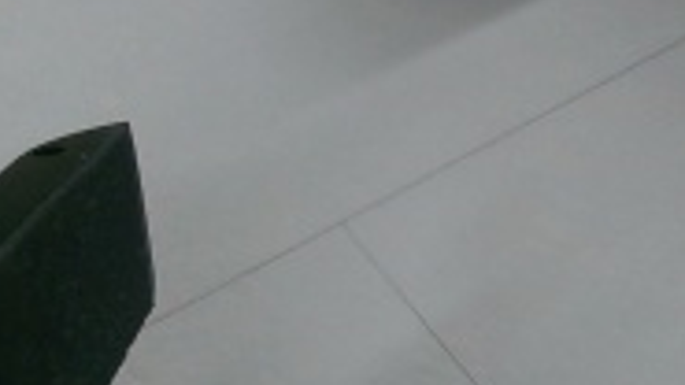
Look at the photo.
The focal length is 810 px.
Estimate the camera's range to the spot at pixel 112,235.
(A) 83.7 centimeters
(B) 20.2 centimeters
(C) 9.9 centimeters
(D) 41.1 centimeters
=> (C)
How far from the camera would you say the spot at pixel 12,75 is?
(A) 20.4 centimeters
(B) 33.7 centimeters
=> (A)
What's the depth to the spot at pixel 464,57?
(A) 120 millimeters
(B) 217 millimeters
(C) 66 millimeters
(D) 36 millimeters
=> (B)
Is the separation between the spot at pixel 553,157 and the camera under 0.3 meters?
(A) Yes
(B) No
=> (A)
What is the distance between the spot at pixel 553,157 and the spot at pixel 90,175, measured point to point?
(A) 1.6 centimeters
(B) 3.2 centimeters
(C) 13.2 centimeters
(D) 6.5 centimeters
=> (C)
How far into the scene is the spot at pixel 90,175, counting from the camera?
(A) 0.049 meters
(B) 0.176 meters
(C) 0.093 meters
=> (C)
